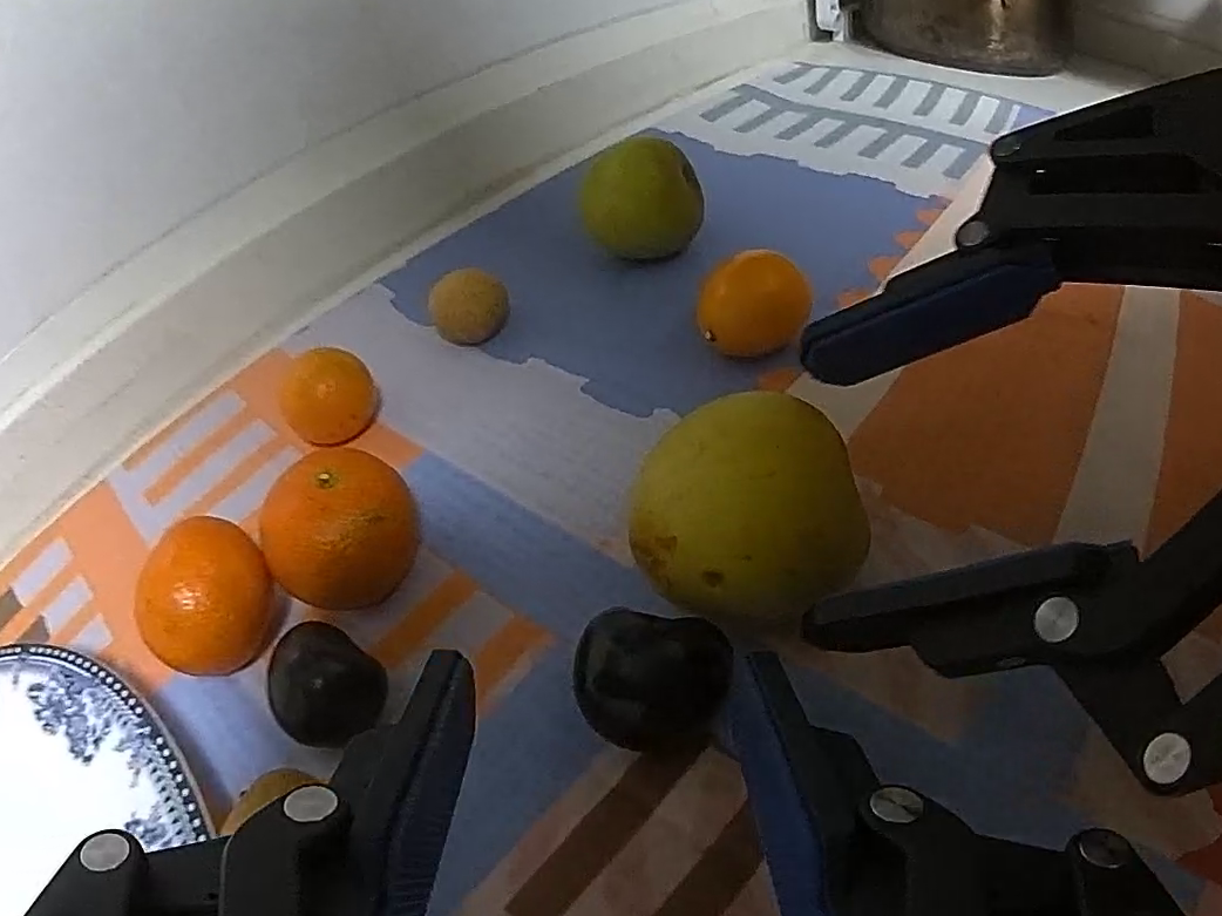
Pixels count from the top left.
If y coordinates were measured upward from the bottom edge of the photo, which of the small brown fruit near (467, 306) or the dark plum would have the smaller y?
The dark plum.
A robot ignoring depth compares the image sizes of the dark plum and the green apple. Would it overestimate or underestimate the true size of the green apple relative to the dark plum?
Underestimate.
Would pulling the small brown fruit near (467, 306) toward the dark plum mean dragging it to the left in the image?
No.
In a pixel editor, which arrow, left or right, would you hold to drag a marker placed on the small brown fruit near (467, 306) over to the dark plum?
Right.
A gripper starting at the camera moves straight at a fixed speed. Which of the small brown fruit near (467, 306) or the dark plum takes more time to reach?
The small brown fruit.
